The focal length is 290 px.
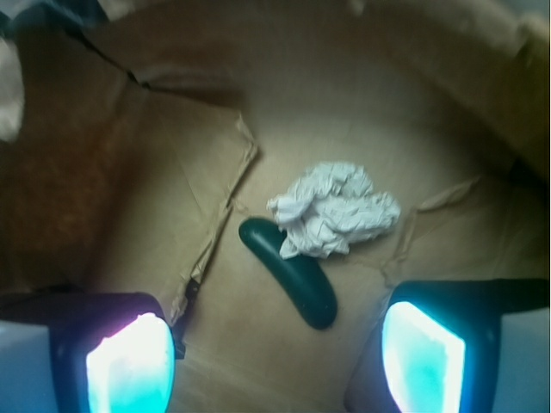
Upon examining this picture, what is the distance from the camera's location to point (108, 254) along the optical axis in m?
0.19

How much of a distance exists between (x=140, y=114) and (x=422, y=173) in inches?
7.30

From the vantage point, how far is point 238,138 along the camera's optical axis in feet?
0.59

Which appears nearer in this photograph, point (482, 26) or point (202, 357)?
point (482, 26)

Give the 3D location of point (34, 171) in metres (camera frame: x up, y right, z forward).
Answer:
(0.021, -0.122, 0.143)

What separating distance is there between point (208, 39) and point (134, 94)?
75 mm

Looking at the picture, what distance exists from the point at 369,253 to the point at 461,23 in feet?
0.37

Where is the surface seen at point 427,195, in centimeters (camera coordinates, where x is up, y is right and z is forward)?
(0.8, 8.9, 14.9)

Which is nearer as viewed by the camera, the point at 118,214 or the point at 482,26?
the point at 482,26

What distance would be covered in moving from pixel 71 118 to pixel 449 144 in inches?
8.19

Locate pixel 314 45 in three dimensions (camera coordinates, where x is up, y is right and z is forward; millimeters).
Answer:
(80, 26, 134)

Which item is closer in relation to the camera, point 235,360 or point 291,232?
point 291,232

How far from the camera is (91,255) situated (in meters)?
0.19

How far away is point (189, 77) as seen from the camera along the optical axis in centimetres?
18.1

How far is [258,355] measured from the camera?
165mm

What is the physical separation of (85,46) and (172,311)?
0.502ft

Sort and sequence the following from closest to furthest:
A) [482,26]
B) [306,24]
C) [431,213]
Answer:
1. [482,26]
2. [306,24]
3. [431,213]

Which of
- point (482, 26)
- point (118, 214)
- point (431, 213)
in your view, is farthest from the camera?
point (118, 214)

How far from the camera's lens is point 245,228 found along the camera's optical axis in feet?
0.52

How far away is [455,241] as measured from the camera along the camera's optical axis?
144 millimetres

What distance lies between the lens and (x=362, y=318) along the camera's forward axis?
155mm

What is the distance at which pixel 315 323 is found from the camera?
15.0 cm

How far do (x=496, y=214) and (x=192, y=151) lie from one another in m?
0.18
